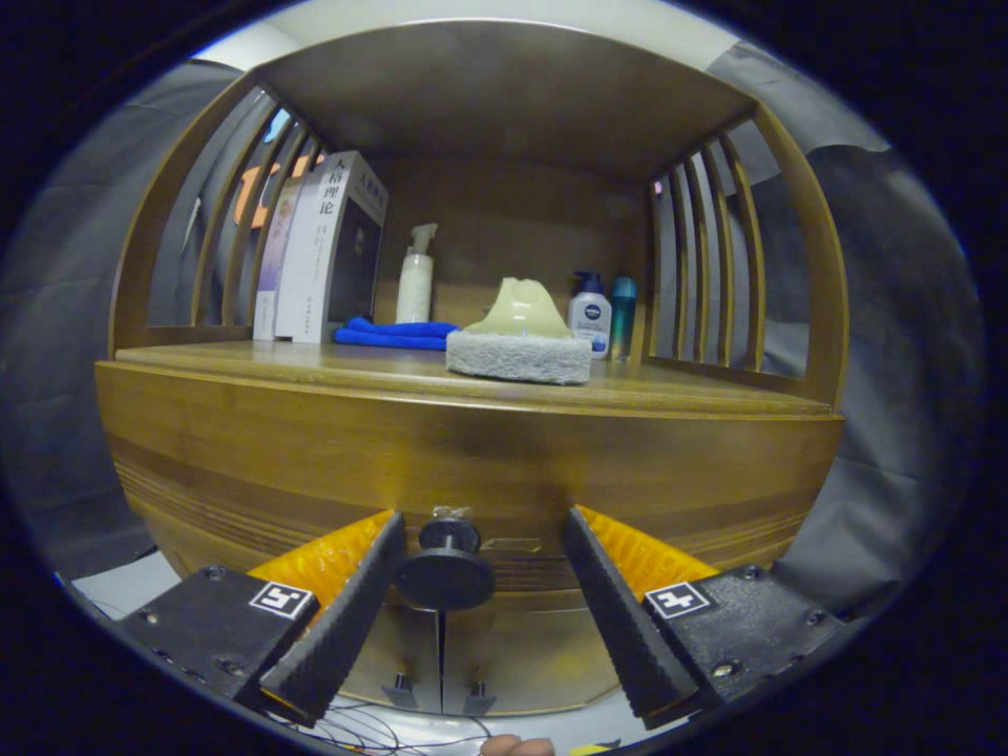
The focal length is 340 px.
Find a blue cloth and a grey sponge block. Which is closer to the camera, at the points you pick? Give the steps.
Blue cloth: pixel (407, 334), depth ≈ 33.9 cm
Grey sponge block: pixel (496, 355), depth ≈ 15.7 cm
Compare the depths: 15.7 < 33.9
Closer: grey sponge block
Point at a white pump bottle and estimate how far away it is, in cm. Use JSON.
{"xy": [417, 269], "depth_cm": 42.2}
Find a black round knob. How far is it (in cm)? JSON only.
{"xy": [444, 579], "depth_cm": 10.1}
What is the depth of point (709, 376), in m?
0.313
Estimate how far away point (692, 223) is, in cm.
34.9
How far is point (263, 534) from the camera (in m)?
0.134
